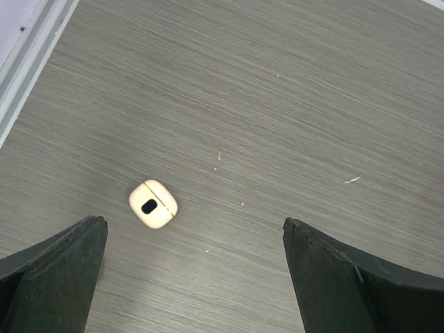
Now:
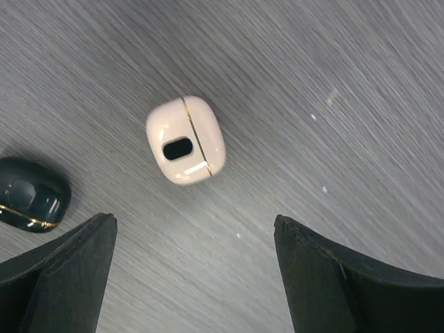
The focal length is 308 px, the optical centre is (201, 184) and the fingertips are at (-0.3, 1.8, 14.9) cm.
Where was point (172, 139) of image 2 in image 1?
[145, 202]
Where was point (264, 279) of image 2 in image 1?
[237, 275]
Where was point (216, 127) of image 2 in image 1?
[165, 190]
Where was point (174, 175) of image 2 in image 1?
[151, 222]
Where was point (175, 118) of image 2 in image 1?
[143, 192]
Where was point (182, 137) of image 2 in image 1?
[150, 199]
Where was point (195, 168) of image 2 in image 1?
[163, 214]
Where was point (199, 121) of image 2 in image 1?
[155, 189]
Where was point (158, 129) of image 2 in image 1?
[136, 200]
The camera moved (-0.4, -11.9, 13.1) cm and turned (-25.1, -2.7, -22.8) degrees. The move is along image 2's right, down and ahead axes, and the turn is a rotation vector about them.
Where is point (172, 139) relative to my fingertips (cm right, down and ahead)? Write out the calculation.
In image 1: (145, 202)
Lens distortion: small
Without the rotation = (145, 202) rotated by (25.1, 2.7, 22.8) degrees = (181, 42)
Disparity in y = 42 − 139 = -97 px
Pixels from centre = 42 − 184 = -142 px
Depth = (focal length × move down − pixels from centre × move ahead) / disparity = (308 × (-11.9) − (-142) × 13.1) / (-97) = (-3665.2 − (-1860.2)) / (-97) = -1805 / (-97) = 18.6 cm
Right of the camera = (x − centre x) × depth / focal length = (172 − 201) × 18.6 / 308 = -1.8 cm
Down from the camera = (y − centre y) × depth / focal length = (139 − 184) × 18.6 / 308 = -2.7 cm
From the fingertips = (right, down, depth) − fingertips = (-1.8, -2.7, 18.6) − (-0.3, 1.8, 14.9) = (-1.5, -4.5, 3.7) cm
Is that point where the fingertips would close? no
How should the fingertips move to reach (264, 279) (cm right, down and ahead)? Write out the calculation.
In image 1: (237, 275)
Lens distortion: small
Without the rotation = (237, 275) rotated by (25.1, 2.7, 22.8) degrees = (239, 150)
Disparity in y = 150 − 279 = -129 px
Pixels from centre = 150 − 184 = -34 px
Depth = (focal length × move down − pixels from centre × move ahead) / disparity = (308 × (-11.9) − (-34) × 13.1) / (-129) = (-3665.2 − (-445.4)) / (-129) = -3219.8 / (-129) = 25.0 cm
Right of the camera = (x − centre x) × depth / focal length = (264 − 201) × 25.0 / 308 = 5.1 cm
Down from the camera = (y − centre y) × depth / focal length = (279 − 184) × 25.0 / 308 = 7.7 cm
From the fingertips = (right, down, depth) − fingertips = (5.1, 7.7, 25.0) − (-0.3, 1.8, 14.9) = (5.4, 5.9, 10.1) cm
Is that point where the fingertips would close? no
